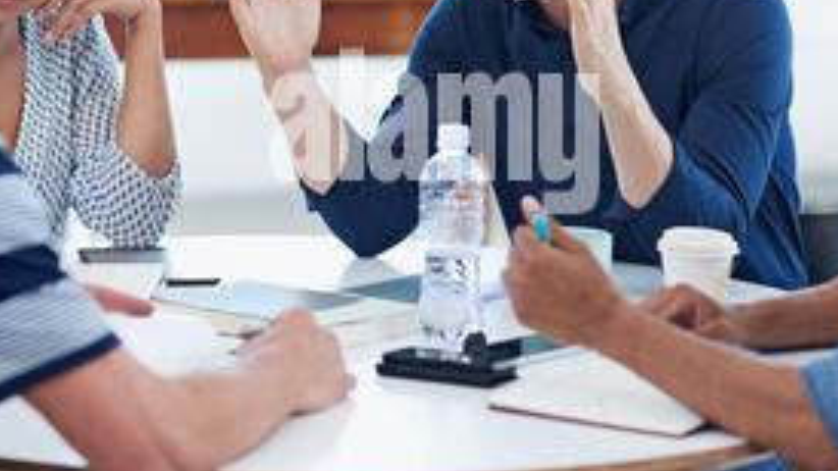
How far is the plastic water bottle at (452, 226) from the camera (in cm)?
233.6
